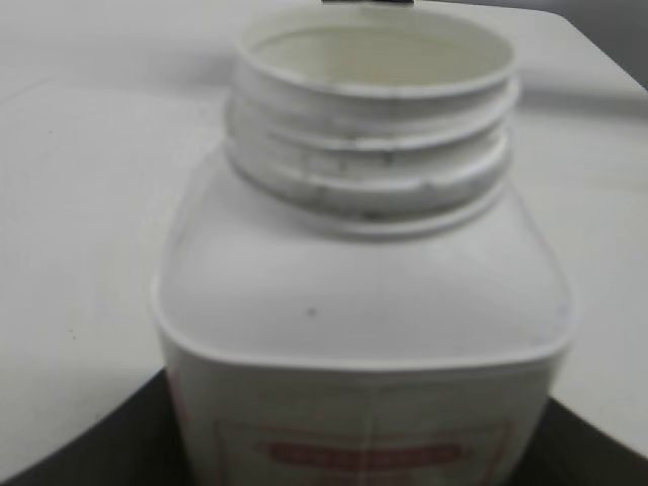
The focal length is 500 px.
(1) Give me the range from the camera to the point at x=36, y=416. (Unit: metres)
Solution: Approx. 0.150 metres.
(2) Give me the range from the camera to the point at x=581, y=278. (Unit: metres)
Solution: Approx. 0.216 metres.
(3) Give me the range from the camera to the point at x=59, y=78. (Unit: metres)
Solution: Approx. 0.342 metres.
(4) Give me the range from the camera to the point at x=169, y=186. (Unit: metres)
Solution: Approx. 0.249 metres.
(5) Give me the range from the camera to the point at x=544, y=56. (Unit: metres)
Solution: Approx. 0.443 metres.
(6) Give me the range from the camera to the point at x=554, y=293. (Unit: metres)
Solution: Approx. 0.206 metres.
